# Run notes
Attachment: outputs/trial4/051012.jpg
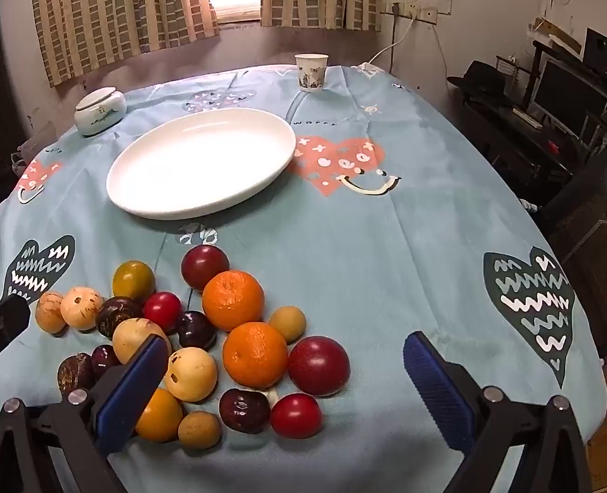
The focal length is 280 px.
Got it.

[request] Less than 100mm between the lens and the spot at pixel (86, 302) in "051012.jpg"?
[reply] No.
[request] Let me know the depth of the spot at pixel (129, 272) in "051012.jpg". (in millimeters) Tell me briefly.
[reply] Somewhere near 201mm.
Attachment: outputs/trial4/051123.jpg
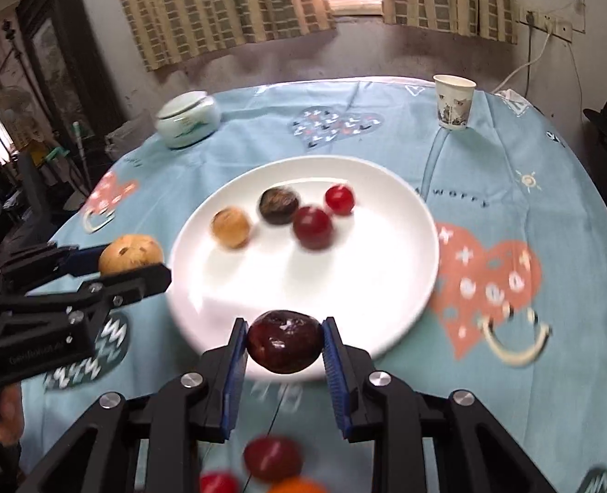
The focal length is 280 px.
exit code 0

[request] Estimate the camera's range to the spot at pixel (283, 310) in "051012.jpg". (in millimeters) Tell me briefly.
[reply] Estimated at 201mm.
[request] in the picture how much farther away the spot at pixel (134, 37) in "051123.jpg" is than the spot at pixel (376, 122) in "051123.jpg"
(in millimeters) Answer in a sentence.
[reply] It's 426mm farther away.
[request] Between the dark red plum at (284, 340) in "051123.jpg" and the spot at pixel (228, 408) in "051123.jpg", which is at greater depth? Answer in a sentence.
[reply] The dark red plum at (284, 340) in "051123.jpg", it's more distant.
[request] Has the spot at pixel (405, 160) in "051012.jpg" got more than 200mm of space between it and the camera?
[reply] Yes.
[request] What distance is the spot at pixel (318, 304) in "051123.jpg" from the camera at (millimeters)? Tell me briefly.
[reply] 238mm.
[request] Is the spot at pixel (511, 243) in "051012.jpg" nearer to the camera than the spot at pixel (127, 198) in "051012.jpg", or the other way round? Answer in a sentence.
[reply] The spot at pixel (511, 243) in "051012.jpg" is the nearer one.
